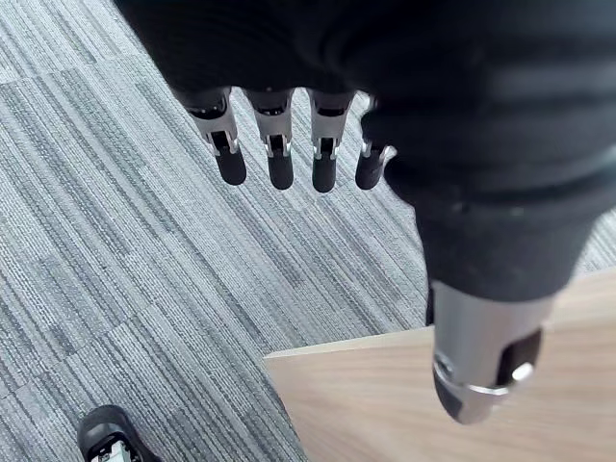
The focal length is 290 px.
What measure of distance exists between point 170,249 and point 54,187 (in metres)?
0.201

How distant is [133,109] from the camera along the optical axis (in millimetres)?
566

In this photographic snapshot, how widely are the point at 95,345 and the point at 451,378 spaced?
506mm

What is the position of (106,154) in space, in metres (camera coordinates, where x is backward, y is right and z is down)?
(-0.516, -0.370, -0.150)

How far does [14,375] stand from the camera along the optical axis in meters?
0.373

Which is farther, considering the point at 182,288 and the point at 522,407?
the point at 182,288

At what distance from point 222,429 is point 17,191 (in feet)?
1.580

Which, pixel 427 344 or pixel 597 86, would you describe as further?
pixel 427 344

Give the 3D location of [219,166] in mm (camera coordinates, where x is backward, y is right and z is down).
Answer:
(-159, -52, -40)

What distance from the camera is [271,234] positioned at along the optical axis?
1.926 feet

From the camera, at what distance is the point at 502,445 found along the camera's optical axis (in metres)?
0.127

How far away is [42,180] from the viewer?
464 mm

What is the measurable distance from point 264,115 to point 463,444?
0.190 meters

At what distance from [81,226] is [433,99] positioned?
0.572 m

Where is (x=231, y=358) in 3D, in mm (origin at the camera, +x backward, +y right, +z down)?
(-476, -137, 194)

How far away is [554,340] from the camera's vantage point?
9.5 cm

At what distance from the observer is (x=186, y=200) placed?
542 millimetres

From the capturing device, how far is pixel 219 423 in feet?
1.438

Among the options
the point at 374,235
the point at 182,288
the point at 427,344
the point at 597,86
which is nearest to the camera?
the point at 597,86

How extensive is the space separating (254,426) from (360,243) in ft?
1.338

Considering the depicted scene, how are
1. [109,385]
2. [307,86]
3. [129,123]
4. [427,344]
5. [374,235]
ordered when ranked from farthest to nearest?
[374,235]
[129,123]
[109,385]
[427,344]
[307,86]

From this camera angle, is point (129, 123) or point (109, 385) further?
point (129, 123)

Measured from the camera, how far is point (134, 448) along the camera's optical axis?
37.1cm
